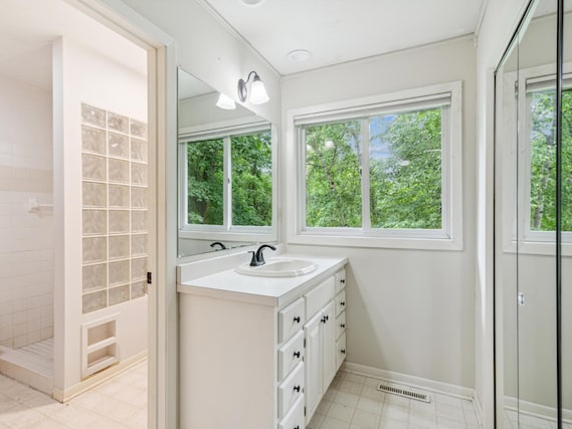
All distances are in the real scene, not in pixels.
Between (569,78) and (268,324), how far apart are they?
133cm

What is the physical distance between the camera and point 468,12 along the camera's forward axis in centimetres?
190

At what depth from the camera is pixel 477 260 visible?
210 centimetres

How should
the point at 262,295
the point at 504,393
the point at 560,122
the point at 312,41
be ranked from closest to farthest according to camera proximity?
the point at 560,122 → the point at 262,295 → the point at 504,393 → the point at 312,41

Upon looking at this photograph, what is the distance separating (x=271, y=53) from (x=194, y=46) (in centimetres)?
76

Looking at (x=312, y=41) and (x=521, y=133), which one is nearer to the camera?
(x=521, y=133)

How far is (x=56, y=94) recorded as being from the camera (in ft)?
6.72

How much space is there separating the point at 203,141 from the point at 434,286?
1803 millimetres

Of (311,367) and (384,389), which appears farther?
(384,389)

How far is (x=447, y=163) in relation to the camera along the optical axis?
2274 mm

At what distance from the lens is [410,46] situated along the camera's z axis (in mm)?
2269

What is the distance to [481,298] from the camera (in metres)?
1.95

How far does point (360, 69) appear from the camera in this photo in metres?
2.44

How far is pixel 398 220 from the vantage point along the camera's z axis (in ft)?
7.91

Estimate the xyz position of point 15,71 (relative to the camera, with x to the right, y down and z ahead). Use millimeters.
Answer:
(-2185, -1152, 2499)

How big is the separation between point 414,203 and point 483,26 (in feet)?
3.71

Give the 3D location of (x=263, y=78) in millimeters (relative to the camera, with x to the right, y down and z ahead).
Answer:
(-171, -1025, 2421)

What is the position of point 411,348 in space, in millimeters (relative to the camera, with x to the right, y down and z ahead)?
(881, 943, 2304)

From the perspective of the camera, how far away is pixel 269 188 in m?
2.53

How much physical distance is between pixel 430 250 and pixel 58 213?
251cm

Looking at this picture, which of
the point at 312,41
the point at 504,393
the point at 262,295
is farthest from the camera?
the point at 312,41

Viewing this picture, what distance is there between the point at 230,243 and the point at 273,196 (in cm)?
66

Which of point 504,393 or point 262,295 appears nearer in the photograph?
point 262,295
